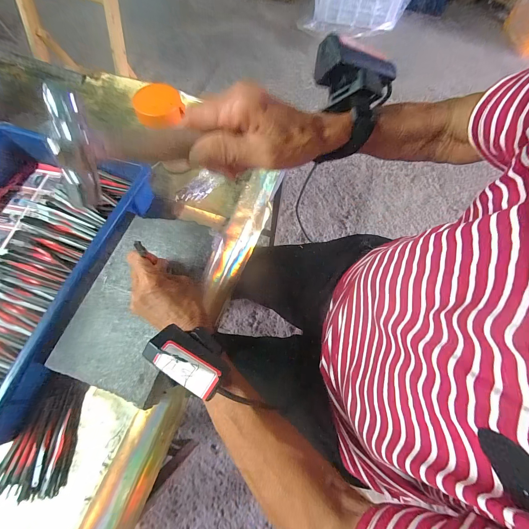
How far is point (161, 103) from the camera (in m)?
0.39
